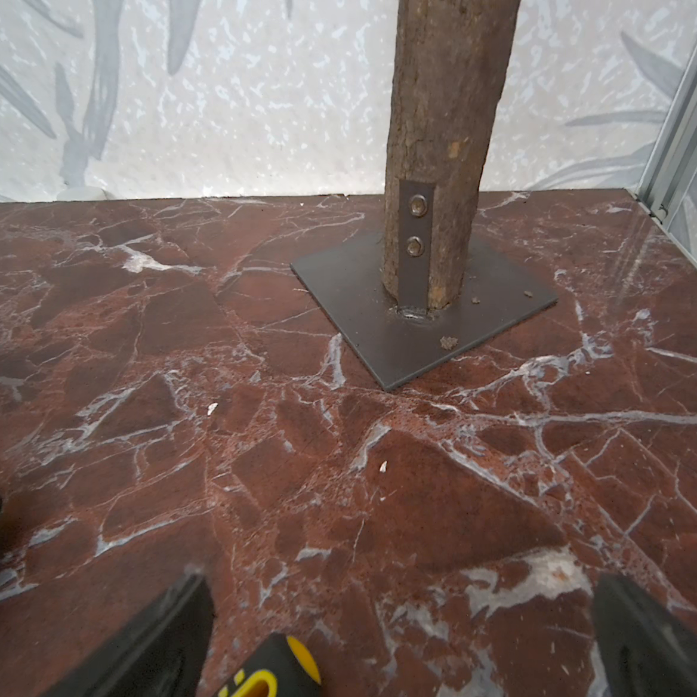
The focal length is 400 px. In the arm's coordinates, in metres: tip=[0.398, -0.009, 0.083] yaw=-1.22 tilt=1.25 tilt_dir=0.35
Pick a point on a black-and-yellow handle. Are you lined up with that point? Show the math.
Black-and-yellow handle: at (268, 682)
Spot straight below the gripper: (403, 664)
Error right in the picture ≈ -0.042 m
Error up in the picture ≈ -0.009 m
Picture right, in the arm's axes = (cos(yaw), sin(yaw)) = (cos(-1.22), sin(-1.22)) = (0.344, -0.939)
Picture up, in the arm's axes = (-sin(yaw), cos(yaw)) = (0.939, 0.344)
Move = error right × picture right + error up × picture up = -0.042 × (0.344, -0.939) + (-0.009) × (0.939, 0.344) = (-0.023, 0.036) m
Target = tip + move = (0.398, -0.009) + (-0.023, 0.036) = (0.375, 0.027) m
Distance to move = √((-0.023)² + 0.036²) = 0.043 m
Lined up (within 0.02 m)? 0.043 ≥ 0.02, so no
